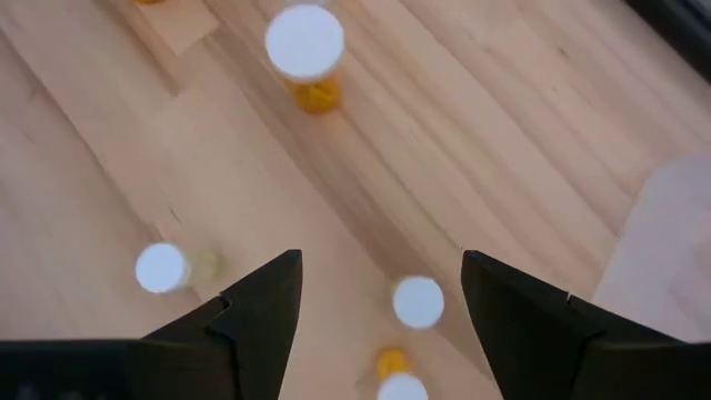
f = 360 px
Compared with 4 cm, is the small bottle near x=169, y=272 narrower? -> Yes
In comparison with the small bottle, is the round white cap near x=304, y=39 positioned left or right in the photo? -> Right
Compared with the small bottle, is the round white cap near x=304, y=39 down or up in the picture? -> Up
